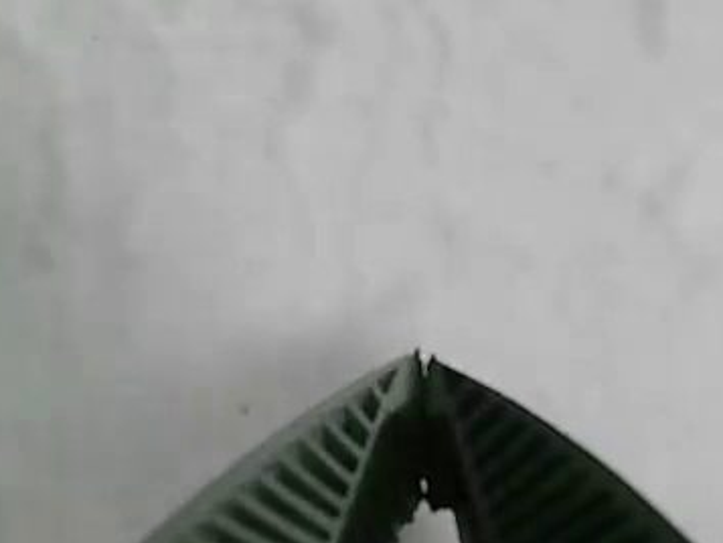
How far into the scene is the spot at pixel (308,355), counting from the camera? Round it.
around 0.16m
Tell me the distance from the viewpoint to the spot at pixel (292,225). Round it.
around 0.17m
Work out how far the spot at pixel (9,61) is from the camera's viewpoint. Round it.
around 0.18m
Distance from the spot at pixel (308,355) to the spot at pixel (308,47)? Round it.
around 0.06m
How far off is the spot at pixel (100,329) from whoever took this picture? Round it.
around 0.18m
